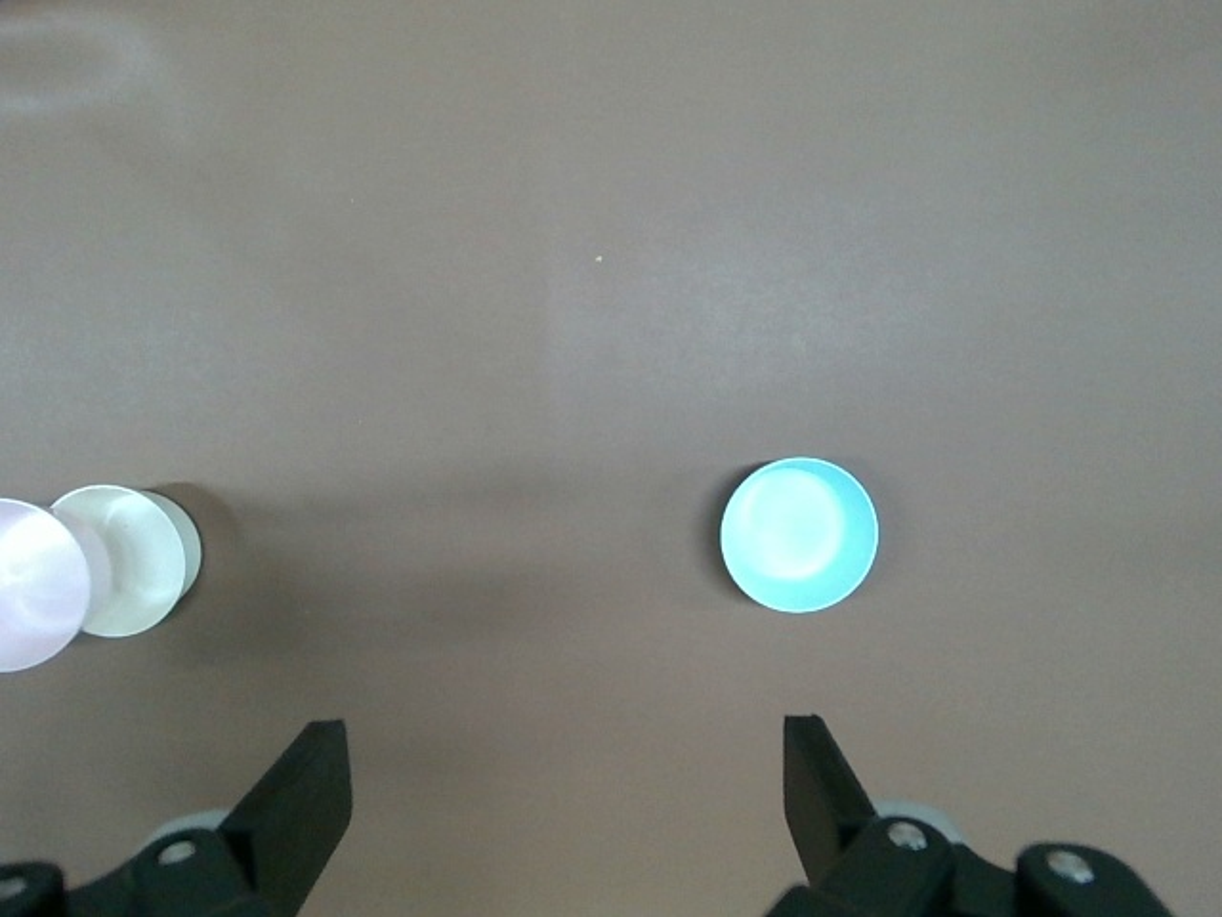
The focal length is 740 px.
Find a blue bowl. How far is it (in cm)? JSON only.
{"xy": [799, 533], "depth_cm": 59.5}
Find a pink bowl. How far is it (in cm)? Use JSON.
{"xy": [29, 585], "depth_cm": 49.7}
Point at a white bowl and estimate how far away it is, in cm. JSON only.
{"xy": [125, 562], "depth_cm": 57.9}
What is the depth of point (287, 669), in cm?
61.7
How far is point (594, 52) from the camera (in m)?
0.569
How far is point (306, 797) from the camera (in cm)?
12.9
